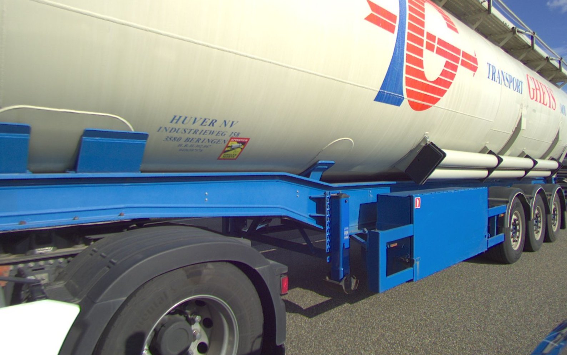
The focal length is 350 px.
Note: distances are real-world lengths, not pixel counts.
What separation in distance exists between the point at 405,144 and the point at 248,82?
92.4 inches

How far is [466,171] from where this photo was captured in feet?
15.6

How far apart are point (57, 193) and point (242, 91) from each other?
4.03 ft

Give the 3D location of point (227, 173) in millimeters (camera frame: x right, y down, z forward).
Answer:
(-425, -31, 2642)

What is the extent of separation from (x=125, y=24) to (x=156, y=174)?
36.3 inches

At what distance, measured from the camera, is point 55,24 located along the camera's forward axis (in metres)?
1.49

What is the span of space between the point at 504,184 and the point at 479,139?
2378 mm

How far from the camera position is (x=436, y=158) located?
398 cm

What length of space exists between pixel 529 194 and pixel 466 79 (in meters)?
3.00

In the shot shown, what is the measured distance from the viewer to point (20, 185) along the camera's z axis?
1.81m

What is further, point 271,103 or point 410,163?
point 410,163

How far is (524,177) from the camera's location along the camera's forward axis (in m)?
7.75

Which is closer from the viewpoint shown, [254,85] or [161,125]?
[161,125]

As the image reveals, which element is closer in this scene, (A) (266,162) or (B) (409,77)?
(A) (266,162)

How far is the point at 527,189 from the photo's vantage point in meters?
6.46

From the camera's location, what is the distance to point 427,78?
3554mm

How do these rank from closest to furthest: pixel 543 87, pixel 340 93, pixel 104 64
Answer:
1. pixel 104 64
2. pixel 340 93
3. pixel 543 87

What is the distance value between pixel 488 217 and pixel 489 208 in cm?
73

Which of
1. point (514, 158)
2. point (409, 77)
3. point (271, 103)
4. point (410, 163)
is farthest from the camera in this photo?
point (514, 158)

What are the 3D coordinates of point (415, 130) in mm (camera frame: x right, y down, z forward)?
(1420, -489, 3872)

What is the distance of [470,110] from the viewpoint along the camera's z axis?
4406 mm

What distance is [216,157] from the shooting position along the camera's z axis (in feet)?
8.55

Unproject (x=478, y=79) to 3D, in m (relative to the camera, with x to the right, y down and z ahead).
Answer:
(2.37, -1.15, 4.37)
